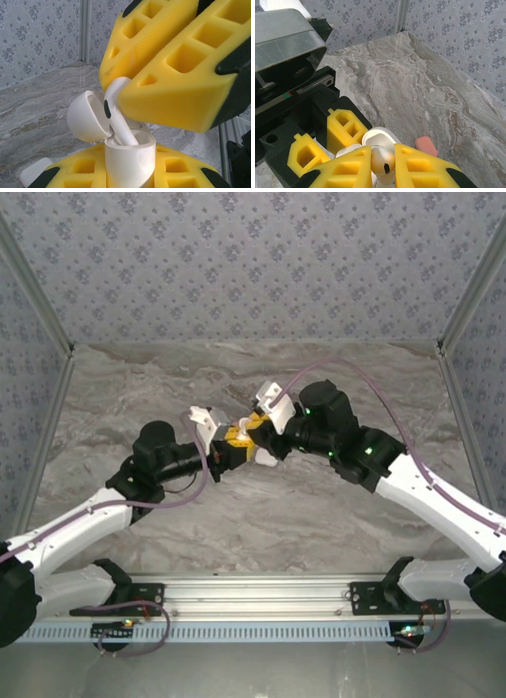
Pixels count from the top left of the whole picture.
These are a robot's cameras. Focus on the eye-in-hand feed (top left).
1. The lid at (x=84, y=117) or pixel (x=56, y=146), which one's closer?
The lid at (x=84, y=117).
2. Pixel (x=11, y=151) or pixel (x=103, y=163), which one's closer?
Pixel (x=103, y=163).
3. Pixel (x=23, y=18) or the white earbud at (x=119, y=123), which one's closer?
The white earbud at (x=119, y=123).
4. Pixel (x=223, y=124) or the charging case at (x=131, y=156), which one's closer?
The charging case at (x=131, y=156).
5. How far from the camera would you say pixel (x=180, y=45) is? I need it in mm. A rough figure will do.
That's 55 mm.
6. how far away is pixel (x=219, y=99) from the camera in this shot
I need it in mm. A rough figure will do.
I'd say 47 mm.
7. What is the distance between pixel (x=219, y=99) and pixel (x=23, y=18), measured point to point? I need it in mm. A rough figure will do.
Around 659 mm, point to point.
